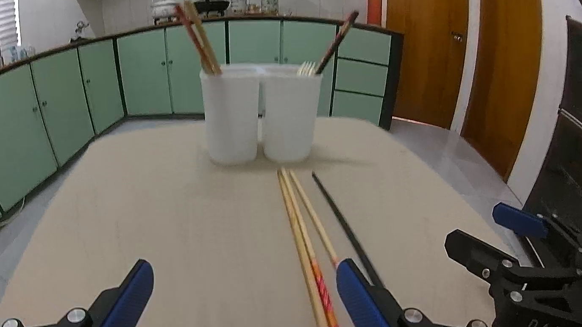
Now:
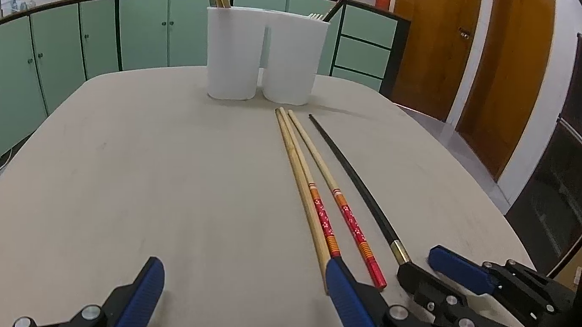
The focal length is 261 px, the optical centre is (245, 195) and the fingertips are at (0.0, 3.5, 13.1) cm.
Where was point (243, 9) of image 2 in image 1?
[235, 76]
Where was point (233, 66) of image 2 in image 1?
[232, 129]
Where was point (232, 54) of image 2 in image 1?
[230, 120]
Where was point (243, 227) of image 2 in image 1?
[252, 310]
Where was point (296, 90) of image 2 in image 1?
[296, 147]
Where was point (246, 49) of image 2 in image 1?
[242, 112]
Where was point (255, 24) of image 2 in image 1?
[248, 87]
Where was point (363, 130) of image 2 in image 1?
[365, 181]
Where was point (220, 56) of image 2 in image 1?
[217, 121]
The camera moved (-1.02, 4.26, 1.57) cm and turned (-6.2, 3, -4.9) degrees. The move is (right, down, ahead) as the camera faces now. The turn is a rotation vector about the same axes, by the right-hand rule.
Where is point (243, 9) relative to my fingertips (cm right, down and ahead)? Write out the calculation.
Same point in image 1: (235, 76)
Lens distortion: too large to triangulate
Depth by eye ≈ 23.8 cm
Right of the camera ≈ -0.2 cm
Down from the camera ≈ -20.8 cm
Offset = (right, down, depth) - fingertips = (-0.2, -20.8, 23.8) - (0.0, 3.5, 13.1) = (-0.2, -24.3, 10.7) cm
Between the fingers? no
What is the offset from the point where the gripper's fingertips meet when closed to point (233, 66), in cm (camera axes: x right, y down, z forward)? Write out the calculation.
Same point in image 1: (232, 129)
Lens distortion: too large to triangulate
Depth by eye ≈ 29.0 cm
Right of the camera ≈ -1.5 cm
Down from the camera ≈ -15.8 cm
Offset = (right, down, depth) - fingertips = (-1.5, -15.8, 29.0) - (0.0, 3.5, 13.1) = (-1.5, -19.3, 15.9) cm
Between the fingers? no
